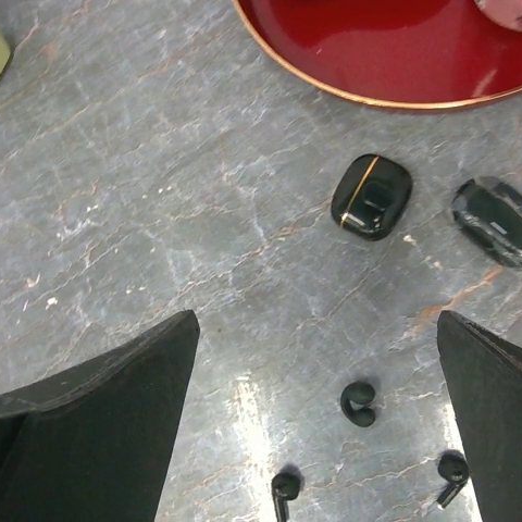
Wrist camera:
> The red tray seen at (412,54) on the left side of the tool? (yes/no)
no
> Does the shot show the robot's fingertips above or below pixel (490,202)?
In the shot, the robot's fingertips are below pixel (490,202).
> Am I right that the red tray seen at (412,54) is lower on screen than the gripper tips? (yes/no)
No.
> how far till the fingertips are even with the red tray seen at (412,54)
About 21.8cm along the axis.
